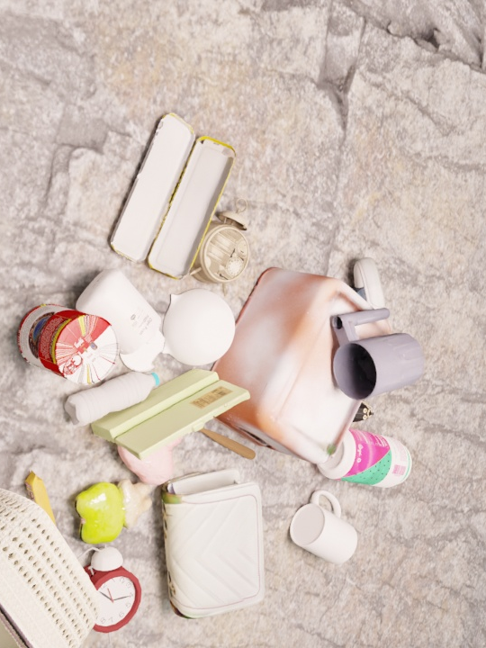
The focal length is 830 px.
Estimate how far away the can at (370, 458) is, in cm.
140.4
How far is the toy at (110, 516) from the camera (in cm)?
115.7
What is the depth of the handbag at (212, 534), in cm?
123.4
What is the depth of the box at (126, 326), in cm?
111.4
